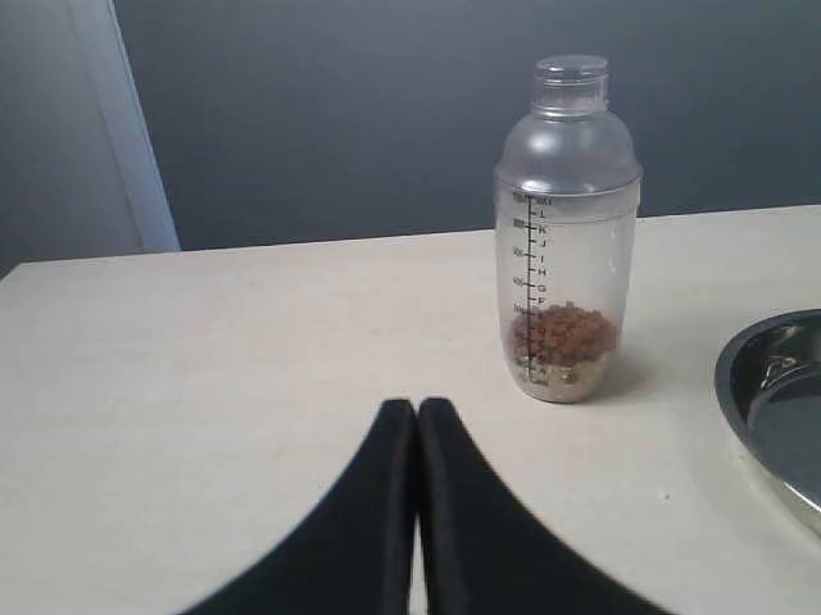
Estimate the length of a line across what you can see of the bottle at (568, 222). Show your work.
Real span ~ 22.3 cm
Endpoints: (568, 57), (568, 402)
Span in pixels = 402 - 57 = 345 px
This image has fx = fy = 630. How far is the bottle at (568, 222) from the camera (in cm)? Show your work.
Distance from the camera = focal length * real span / span in pixels = 630 * 22.3 / 345 = 40.7 cm
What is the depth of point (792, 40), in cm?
91.8
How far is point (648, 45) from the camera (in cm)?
92.2
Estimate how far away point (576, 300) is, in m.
0.40
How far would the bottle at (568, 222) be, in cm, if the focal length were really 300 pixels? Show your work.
Distance from the camera = focal length * real span / span in pixels = 300 * 22.3 / 345 = 19.4 cm
